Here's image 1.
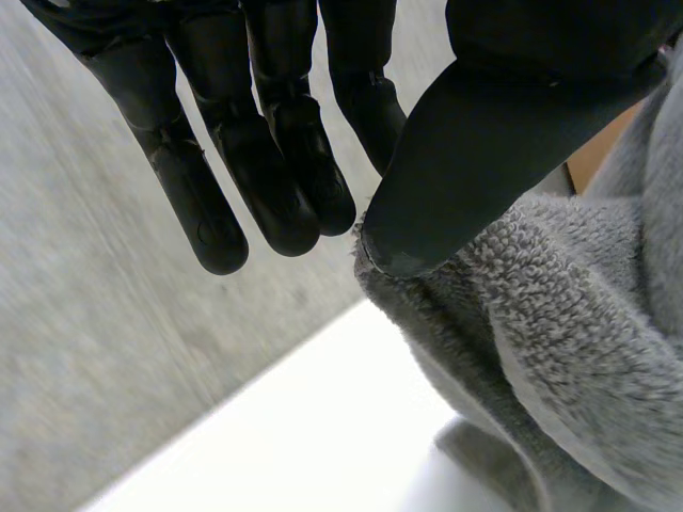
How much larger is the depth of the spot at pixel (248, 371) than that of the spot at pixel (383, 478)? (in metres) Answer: approximately 0.288m
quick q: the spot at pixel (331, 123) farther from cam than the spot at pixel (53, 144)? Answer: yes
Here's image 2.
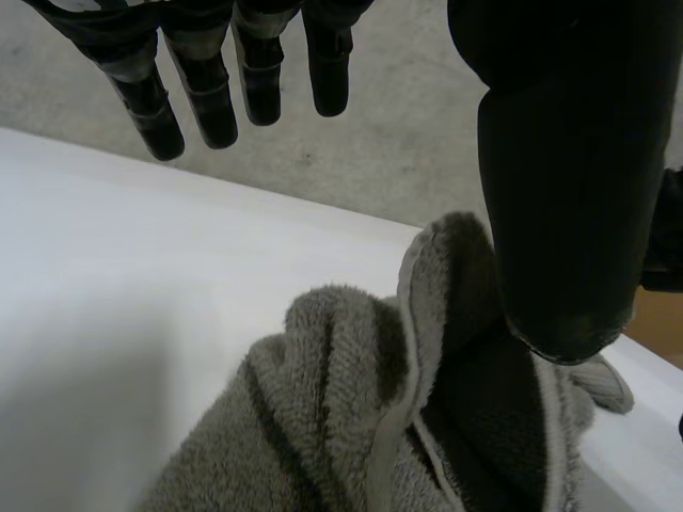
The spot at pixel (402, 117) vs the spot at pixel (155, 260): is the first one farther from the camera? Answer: yes
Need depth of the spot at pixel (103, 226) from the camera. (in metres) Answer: approximately 0.404m
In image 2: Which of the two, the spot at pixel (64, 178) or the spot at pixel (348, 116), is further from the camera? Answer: the spot at pixel (348, 116)
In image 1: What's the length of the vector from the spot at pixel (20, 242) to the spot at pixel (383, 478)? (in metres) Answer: approximately 0.499m
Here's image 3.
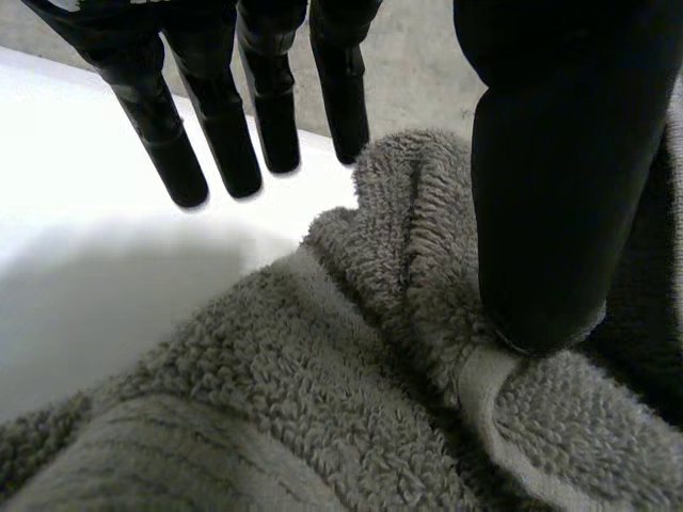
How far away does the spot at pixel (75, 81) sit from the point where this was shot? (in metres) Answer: approximately 0.501m
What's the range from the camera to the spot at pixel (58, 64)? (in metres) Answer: approximately 0.539m
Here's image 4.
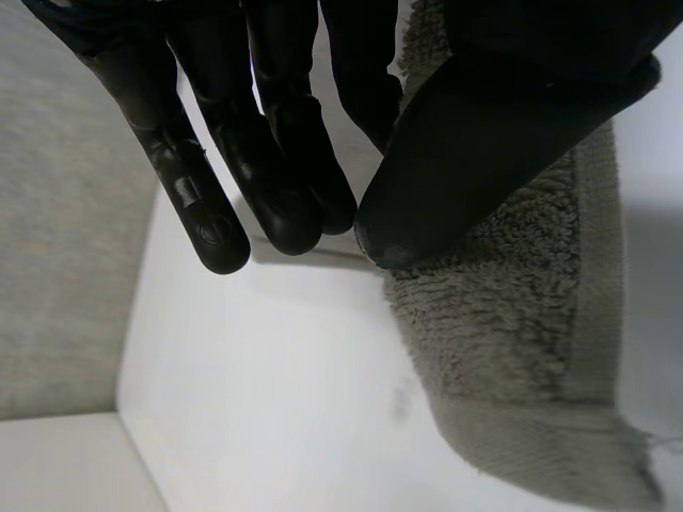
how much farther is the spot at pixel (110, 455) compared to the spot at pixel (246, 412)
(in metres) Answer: approximately 0.178m
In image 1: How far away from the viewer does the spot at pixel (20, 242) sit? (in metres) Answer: approximately 0.505m
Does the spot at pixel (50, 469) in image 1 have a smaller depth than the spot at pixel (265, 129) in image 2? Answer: yes
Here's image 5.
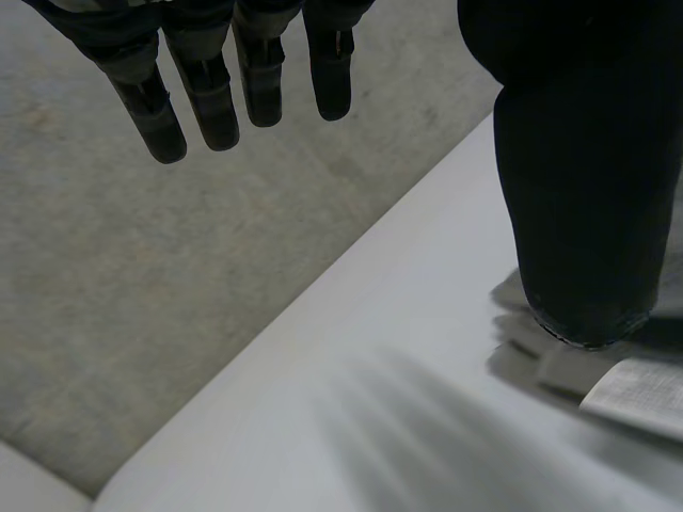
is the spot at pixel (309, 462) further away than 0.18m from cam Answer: yes
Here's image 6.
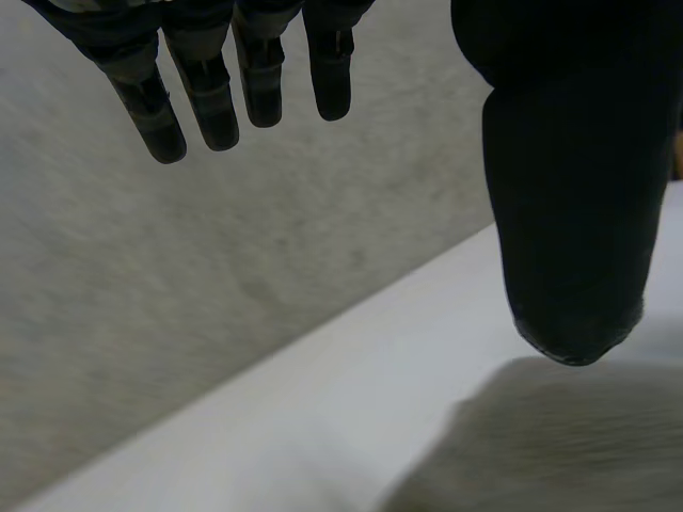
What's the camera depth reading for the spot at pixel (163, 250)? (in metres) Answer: approximately 0.579m
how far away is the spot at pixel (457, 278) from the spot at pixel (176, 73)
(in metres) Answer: approximately 0.509m
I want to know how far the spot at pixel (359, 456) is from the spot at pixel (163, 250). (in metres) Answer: approximately 0.384m
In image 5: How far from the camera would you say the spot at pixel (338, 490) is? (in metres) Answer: approximately 0.317m
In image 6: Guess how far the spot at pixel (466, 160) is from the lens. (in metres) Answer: approximately 0.823m
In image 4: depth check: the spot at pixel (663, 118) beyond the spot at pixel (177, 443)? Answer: no
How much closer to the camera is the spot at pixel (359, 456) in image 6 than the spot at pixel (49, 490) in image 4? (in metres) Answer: 0.107m
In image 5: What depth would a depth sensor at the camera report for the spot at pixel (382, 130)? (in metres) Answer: approximately 0.684m
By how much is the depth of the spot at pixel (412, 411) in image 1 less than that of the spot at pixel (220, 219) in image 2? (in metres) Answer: 0.084m
